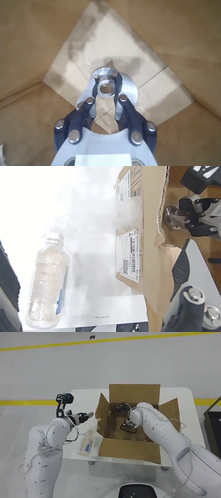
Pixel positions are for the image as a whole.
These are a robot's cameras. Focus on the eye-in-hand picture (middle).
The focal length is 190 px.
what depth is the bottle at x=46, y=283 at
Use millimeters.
Depth: 353 mm.

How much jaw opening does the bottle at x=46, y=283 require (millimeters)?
Maybe 66 mm.

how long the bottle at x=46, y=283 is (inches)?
Around 7.3 in long.

